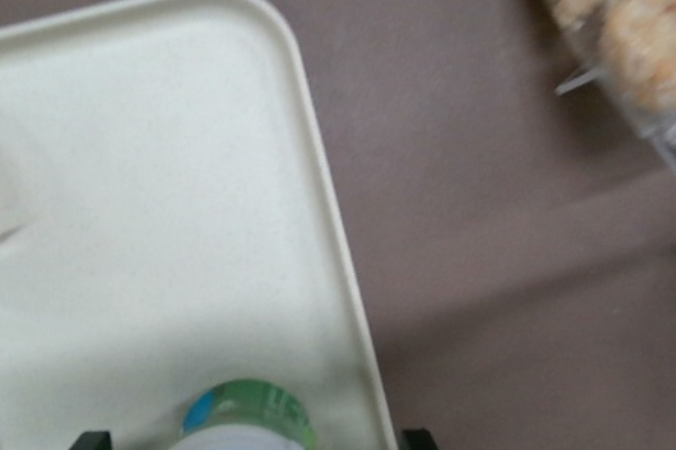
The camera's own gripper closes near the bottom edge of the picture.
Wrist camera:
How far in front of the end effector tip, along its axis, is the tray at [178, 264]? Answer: 7.6 centimetres
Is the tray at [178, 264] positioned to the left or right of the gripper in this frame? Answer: left
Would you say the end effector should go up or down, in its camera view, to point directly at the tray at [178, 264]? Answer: up
